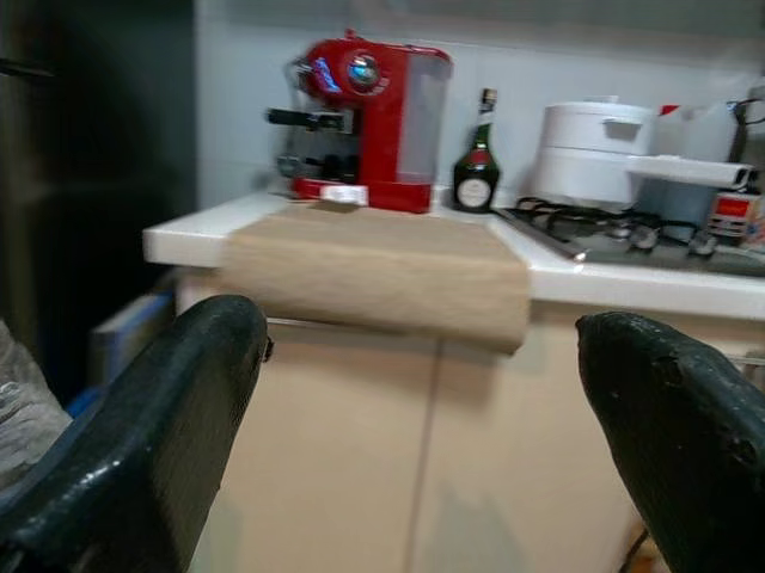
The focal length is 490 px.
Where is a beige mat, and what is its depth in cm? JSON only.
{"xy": [377, 270], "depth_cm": 50.1}
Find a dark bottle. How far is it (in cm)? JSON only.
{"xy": [479, 149], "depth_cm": 92.9}
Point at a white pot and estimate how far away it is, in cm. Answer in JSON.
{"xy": [592, 143], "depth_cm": 79.4}
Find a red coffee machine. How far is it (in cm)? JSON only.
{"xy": [359, 118], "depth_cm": 83.2}
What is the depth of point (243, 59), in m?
0.961
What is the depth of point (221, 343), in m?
0.079
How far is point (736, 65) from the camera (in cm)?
99.5
